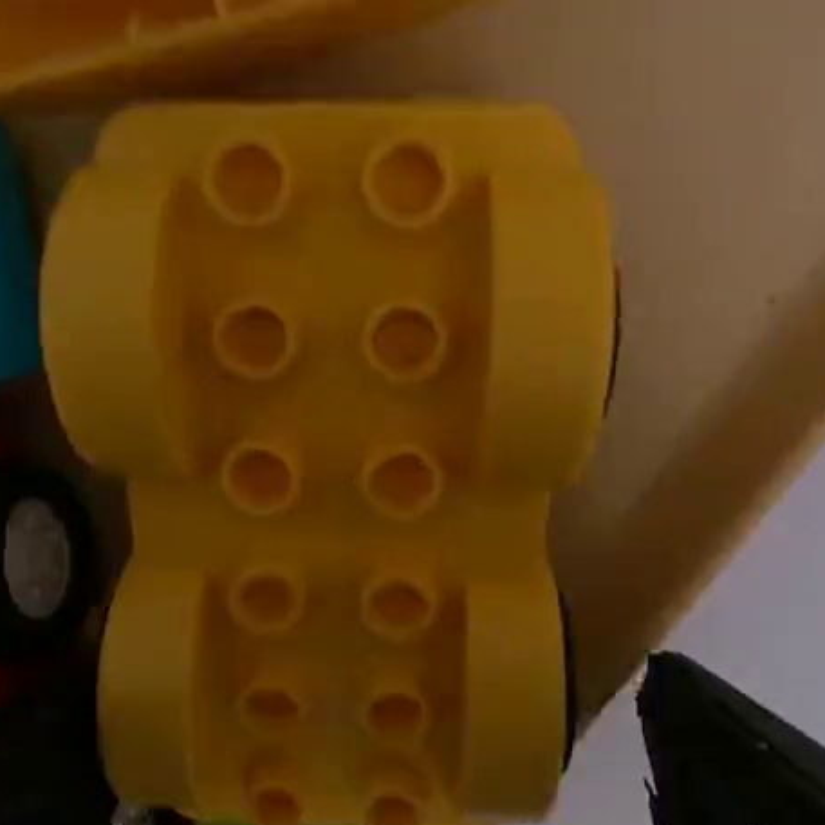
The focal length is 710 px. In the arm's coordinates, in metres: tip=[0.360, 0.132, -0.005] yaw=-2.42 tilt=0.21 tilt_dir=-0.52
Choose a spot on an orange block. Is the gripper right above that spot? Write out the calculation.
Orange block: at (139, 38)
Spot straight below the gripper: (374, 696)
Error right in the image ≈ -0.023 m
Error up in the image ≈ 0.079 m
Image right, in the arm's axes = (cos(yaw), sin(yaw)) = (cos(-2.42), sin(-2.42)) = (-0.751, -0.661)
Image up, in the arm's axes = (-sin(yaw), cos(yaw)) = (0.661, -0.751)
Move = error right * image right + error up * image up = -0.023 * (-0.751, -0.661) + 0.079 * (0.661, -0.751) = (0.069, -0.044) m
Target = tip + move = (0.360, 0.132) + (0.069, -0.044) = (0.429, 0.088) m
Distance to move = sqrt(0.069^2 + (-0.044)^2) = 0.082 m
Lined up (within 0.02 m)? 0.082 >= 0.02, so no
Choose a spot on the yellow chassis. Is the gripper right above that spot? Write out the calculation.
Yellow chassis: at (336, 526)
Spot straight below the gripper: (374, 696)
Error right in the image ≈ -0.004 m
Error up in the image ≈ 0.027 m
Image right, in the arm's axes = (cos(yaw), sin(yaw)) = (cos(-2.42), sin(-2.42)) = (-0.751, -0.661)
Image up, in the arm's axes = (-sin(yaw), cos(yaw)) = (0.661, -0.751)
Move = error right * image right + error up * image up = -0.004 * (-0.751, -0.661) + 0.027 * (0.661, -0.751) = (0.021, -0.018) m
Target = tip + move = (0.360, 0.132) + (0.021, -0.018) = (0.381, 0.114) m
Distance to move = sqrt(0.021^2 + (-0.018)^2) = 0.028 m
Lined up (within 0.02 m)? 0.028 >= 0.02, so no
